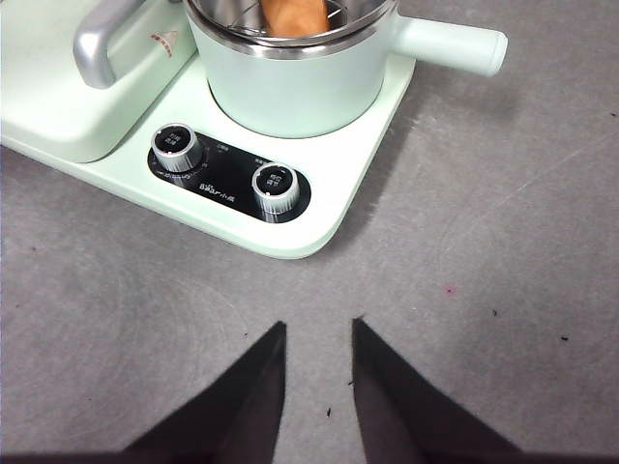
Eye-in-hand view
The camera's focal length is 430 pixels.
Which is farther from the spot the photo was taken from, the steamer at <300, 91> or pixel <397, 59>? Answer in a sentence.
Pixel <397, 59> is deeper.

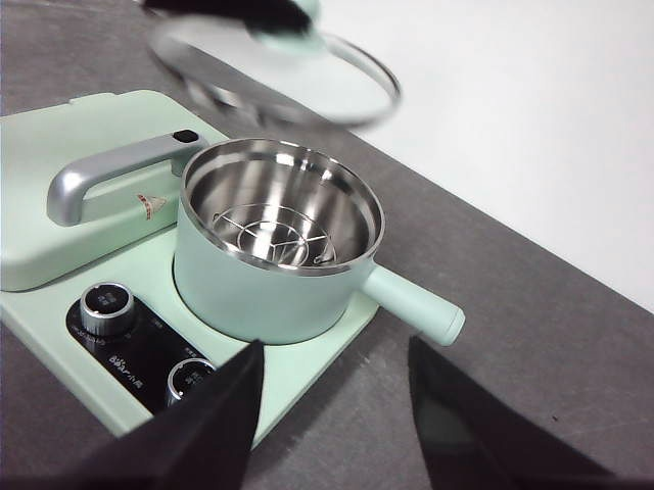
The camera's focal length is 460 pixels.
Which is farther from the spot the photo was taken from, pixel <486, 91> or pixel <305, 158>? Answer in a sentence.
Pixel <486, 91> is deeper.

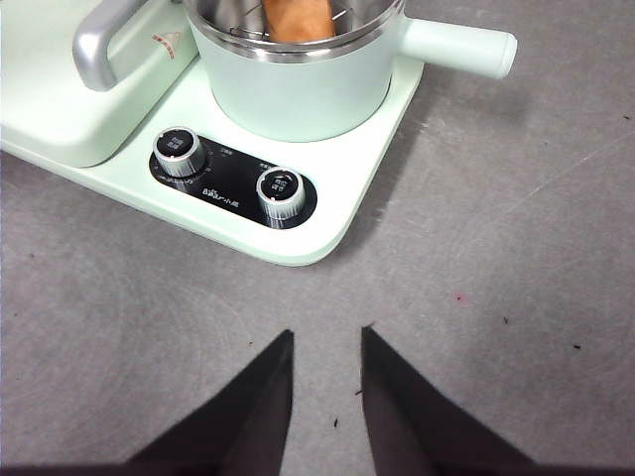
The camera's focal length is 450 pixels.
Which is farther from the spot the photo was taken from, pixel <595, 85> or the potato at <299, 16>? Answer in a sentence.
Pixel <595, 85> is deeper.

